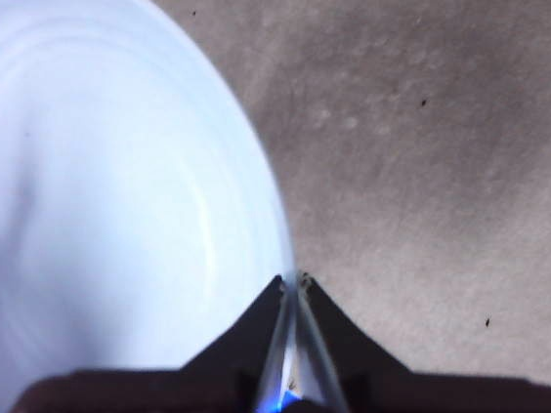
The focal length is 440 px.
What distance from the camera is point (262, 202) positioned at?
0.18 meters

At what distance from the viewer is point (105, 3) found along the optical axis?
0.590 feet

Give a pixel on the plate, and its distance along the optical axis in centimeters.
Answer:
(105, 193), 20.2 centimeters

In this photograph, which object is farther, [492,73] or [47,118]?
[492,73]

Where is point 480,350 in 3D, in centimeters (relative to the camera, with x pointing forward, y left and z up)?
(31.4, -14.8, -10.4)

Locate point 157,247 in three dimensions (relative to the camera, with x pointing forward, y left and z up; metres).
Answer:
(0.198, 0.052, -0.018)

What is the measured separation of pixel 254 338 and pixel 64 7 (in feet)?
0.53

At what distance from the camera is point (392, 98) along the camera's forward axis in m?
0.33

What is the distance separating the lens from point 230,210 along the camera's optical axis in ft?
0.61

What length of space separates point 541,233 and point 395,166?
0.11 m

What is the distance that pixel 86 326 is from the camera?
21.2cm

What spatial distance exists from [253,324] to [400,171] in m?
0.26

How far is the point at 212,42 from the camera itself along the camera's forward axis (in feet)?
1.26

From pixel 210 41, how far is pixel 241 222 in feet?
0.83

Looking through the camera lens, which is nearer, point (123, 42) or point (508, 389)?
point (508, 389)

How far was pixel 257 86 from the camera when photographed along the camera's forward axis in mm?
370

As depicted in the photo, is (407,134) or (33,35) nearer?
(33,35)

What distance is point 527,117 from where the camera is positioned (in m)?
0.30
